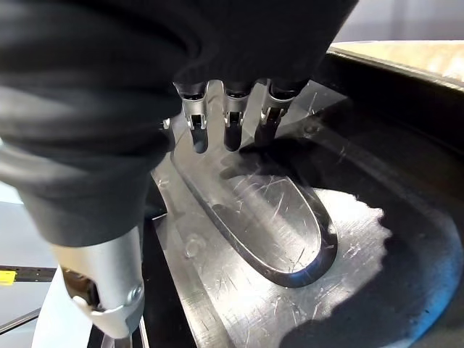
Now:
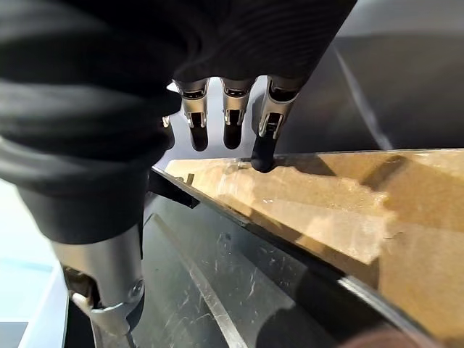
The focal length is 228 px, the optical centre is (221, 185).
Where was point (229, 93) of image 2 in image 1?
on the gripper
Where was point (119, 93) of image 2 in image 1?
on the gripper
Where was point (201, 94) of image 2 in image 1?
on the gripper
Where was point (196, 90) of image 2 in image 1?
on the gripper
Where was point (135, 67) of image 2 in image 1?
on the gripper
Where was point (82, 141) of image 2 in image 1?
on the gripper
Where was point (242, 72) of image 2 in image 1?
on the gripper
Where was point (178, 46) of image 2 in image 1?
on the gripper
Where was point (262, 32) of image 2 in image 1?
on the gripper
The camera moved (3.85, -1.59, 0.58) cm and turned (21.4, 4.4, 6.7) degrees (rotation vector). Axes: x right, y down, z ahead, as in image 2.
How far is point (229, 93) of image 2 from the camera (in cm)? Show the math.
Match in image 1: it moves with the camera, so can't triangulate
Estimated depth ≈ 13.6 cm
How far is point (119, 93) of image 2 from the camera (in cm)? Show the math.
Match in image 1: it moves with the camera, so can't triangulate
Estimated depth ≈ 4.9 cm
